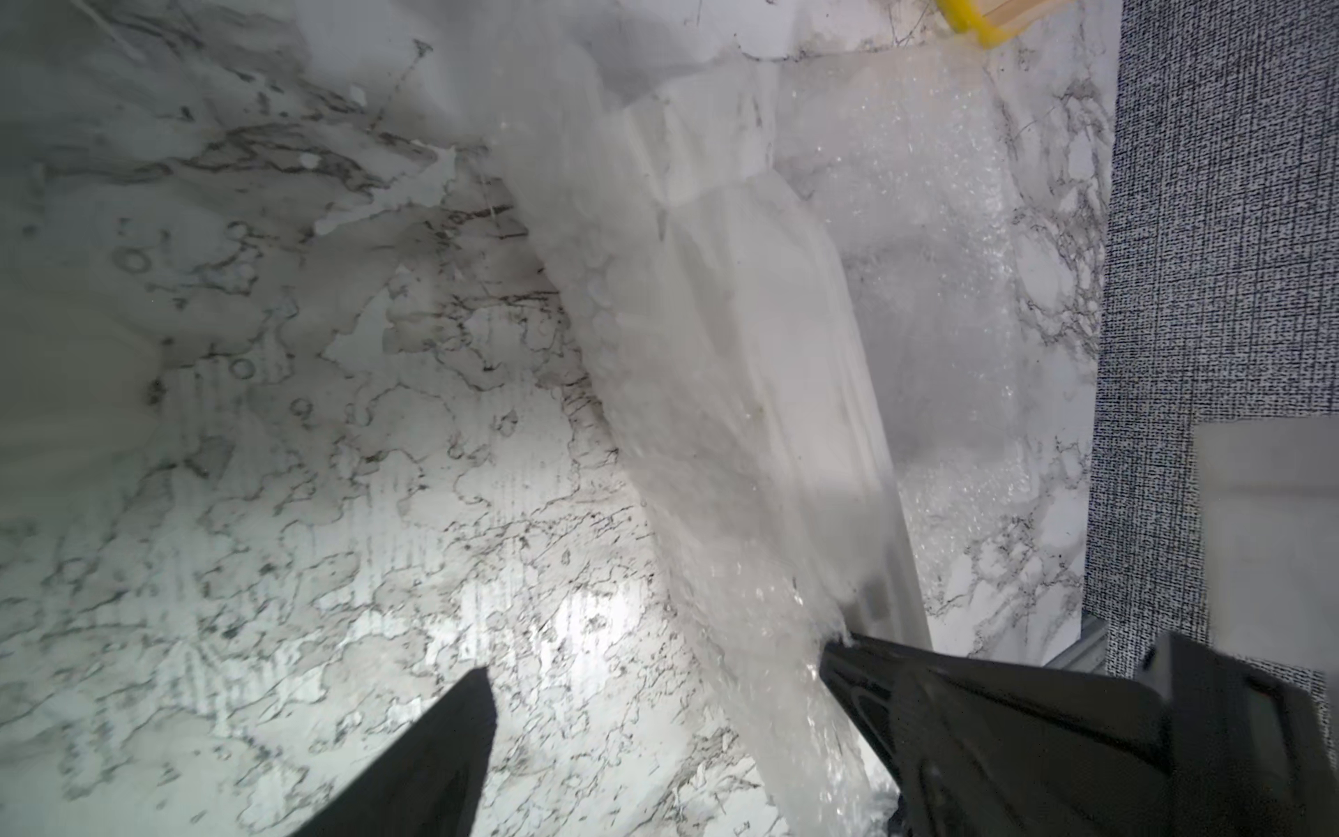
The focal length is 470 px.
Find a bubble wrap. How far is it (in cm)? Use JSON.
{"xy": [890, 155], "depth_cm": 26.3}
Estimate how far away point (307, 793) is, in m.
0.142
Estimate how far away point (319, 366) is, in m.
0.135
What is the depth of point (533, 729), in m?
0.179
